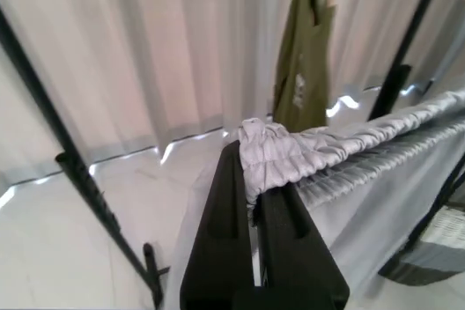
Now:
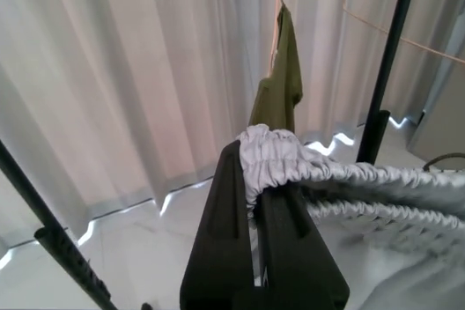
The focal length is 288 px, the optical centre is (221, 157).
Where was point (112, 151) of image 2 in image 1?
[116, 94]
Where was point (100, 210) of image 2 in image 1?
[102, 155]
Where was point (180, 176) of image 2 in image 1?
[184, 126]
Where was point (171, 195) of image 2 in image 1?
[173, 145]
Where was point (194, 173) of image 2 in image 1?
[197, 124]
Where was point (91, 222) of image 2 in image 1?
[92, 165]
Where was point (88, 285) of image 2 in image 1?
[102, 215]
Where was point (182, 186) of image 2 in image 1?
[185, 136]
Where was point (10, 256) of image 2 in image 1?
[12, 193]
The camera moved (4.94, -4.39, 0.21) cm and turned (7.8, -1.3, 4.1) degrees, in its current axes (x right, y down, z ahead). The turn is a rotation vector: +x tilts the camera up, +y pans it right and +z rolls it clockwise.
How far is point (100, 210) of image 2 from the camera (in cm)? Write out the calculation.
In image 1: (102, 155)
Lens distortion: small
Without the rotation = (102, 155) rotated by (-7.8, 1.3, -4.1) degrees = (110, 203)
Parallax in x = 110 - 100 = 10 px
Pixels from centre = 110 - 221 = -111 px
Depth = (focal length * move right - pixels from centre * move ahead) / parallax = (288 * 4.94 - (-111) * 0.21) / 10 = (1422.72 - (-23.31)) / 10 = 1446.03 / 10 = 144.6 cm
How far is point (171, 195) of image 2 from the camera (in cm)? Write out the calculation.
In image 1: (173, 145)
Lens distortion: small
Without the rotation = (173, 145) rotated by (-7.8, 1.3, -4.1) degrees = (180, 187)
Parallax in x = 180 - 171 = 9 px, too small to triangulate
Depth by eye: about 154.5 cm
